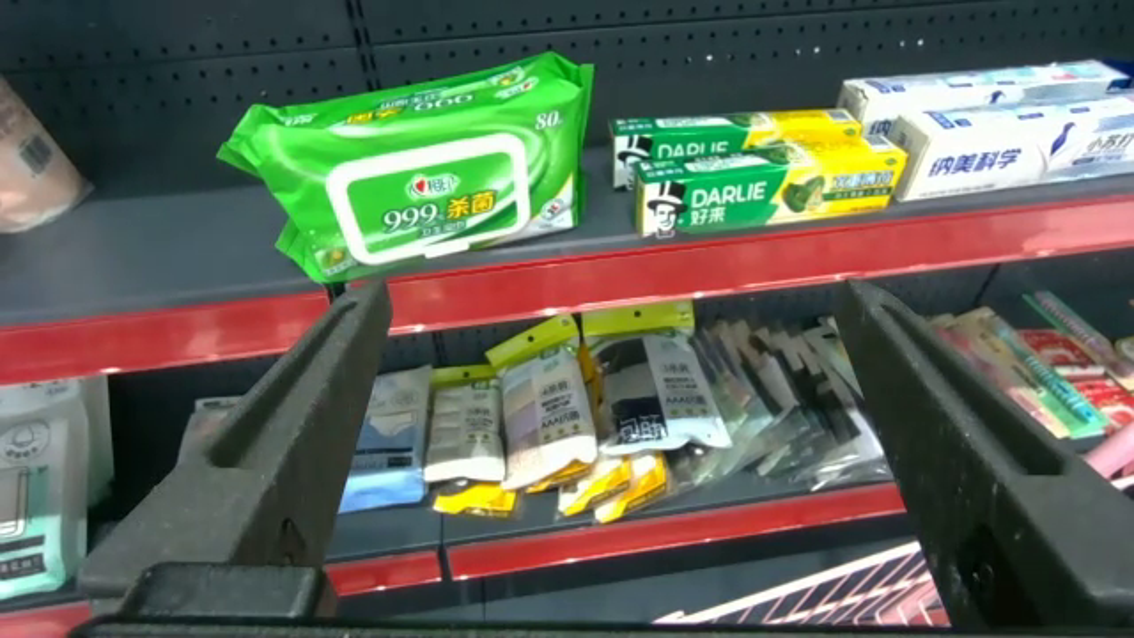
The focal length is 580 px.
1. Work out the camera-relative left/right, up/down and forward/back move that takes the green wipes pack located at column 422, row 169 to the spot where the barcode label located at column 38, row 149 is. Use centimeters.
31.6 cm left, 4.0 cm up, 9.1 cm forward
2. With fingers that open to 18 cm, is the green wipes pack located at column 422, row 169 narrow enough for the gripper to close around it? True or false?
True
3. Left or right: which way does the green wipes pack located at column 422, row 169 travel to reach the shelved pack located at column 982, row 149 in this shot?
Right
